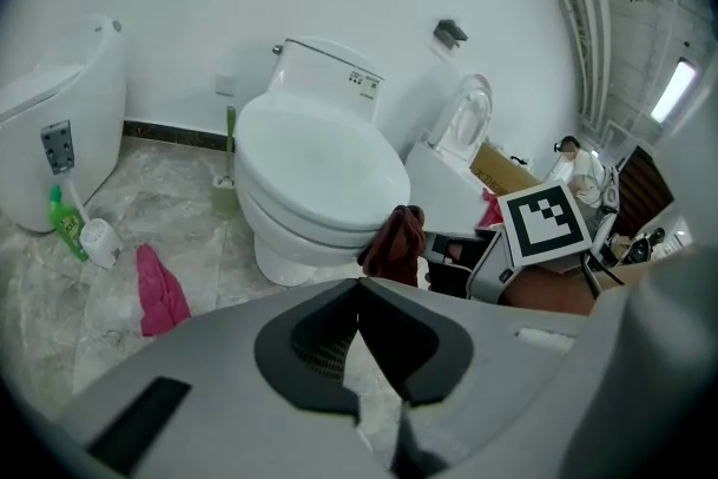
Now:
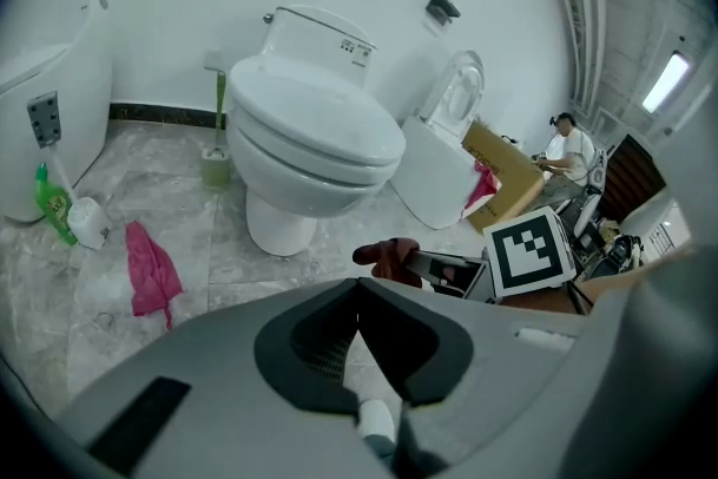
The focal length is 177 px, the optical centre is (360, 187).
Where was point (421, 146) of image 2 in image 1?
[429, 173]
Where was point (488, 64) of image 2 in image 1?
[496, 86]
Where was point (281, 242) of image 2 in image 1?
[286, 272]
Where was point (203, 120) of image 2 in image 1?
[214, 143]
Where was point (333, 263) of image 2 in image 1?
hidden
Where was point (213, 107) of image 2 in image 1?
[225, 132]
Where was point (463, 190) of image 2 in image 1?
[472, 219]
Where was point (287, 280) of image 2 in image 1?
hidden
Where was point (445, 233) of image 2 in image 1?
hidden
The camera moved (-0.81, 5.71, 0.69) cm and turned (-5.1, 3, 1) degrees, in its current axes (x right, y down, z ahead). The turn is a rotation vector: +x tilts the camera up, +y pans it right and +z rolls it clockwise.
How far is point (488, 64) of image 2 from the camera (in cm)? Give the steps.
In image 1: (496, 86)
Lens distortion: too large to triangulate
Estimated depth ≈ 109.0 cm
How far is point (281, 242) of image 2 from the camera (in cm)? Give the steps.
In image 1: (286, 272)
Lens distortion: too large to triangulate
Estimated depth ≈ 45.6 cm
